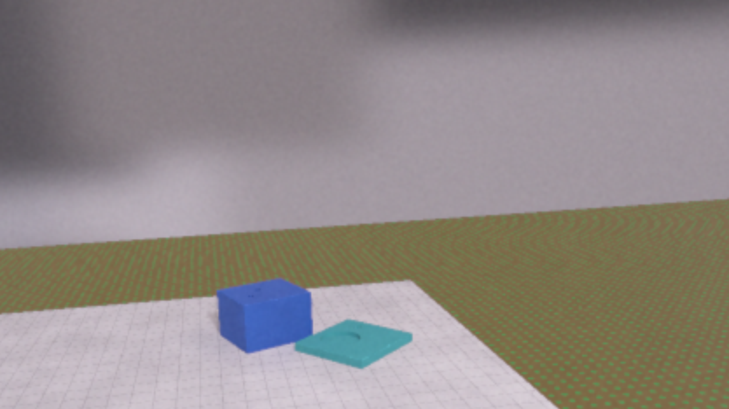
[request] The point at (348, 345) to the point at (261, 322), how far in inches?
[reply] about 3.3 in
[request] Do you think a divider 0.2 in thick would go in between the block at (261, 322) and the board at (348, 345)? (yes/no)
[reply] yes
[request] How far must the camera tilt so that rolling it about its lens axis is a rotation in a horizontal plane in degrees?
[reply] about 81°
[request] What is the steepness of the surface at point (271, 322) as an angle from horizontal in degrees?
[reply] about 90°
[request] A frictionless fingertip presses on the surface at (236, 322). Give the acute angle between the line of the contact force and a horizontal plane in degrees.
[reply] about 0°
